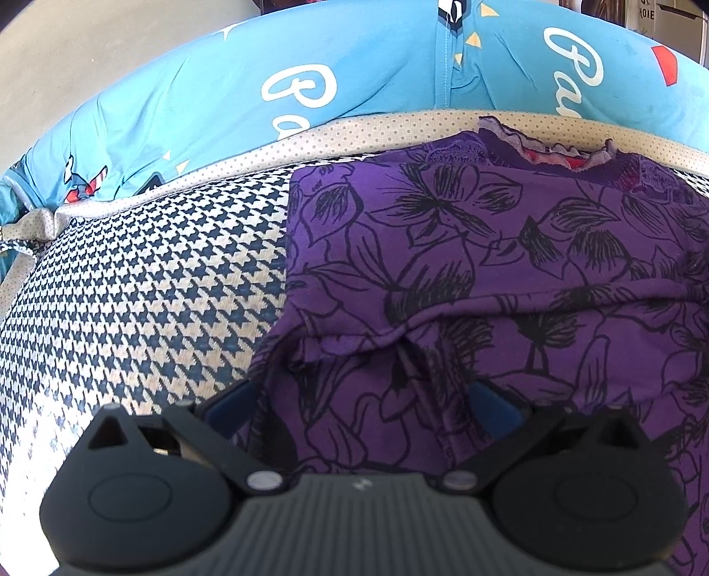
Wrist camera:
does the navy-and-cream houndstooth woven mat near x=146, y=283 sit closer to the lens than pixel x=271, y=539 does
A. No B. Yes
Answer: A
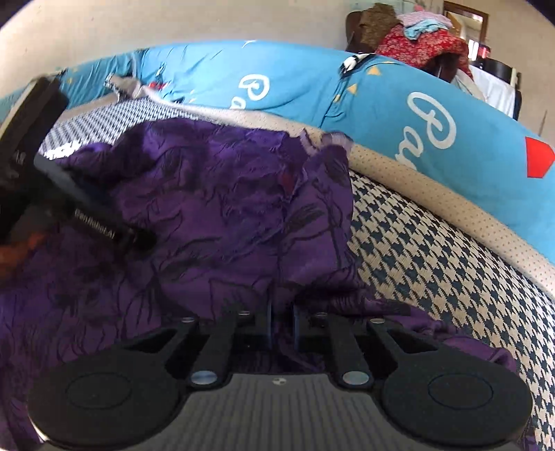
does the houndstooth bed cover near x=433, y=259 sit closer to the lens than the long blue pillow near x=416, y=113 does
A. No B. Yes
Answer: B
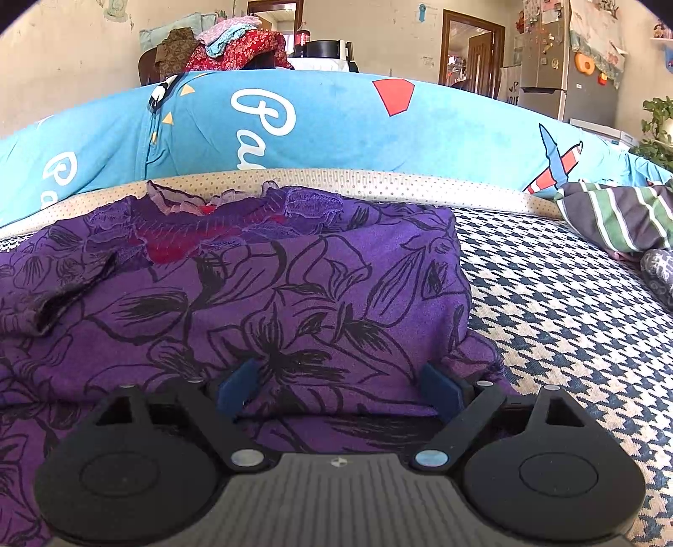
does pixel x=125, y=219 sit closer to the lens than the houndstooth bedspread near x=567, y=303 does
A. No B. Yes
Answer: A
